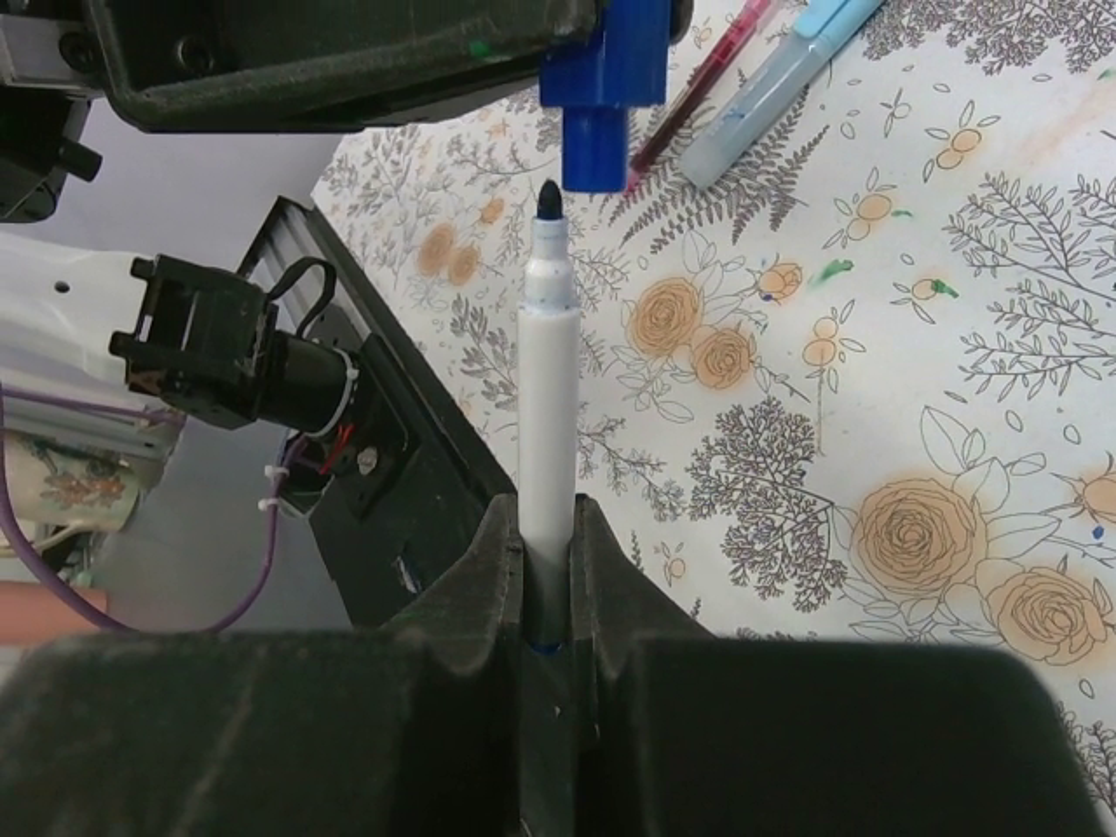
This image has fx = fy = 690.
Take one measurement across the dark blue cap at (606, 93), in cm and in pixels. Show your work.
Actual span ≈ 1.6 cm
Endpoints: (540, 85), (662, 101)
Apparent span = √((662 - 540)² + (101 - 85)²) = 123 px
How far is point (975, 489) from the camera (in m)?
0.21
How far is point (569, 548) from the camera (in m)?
0.11
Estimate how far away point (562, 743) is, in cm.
29.5
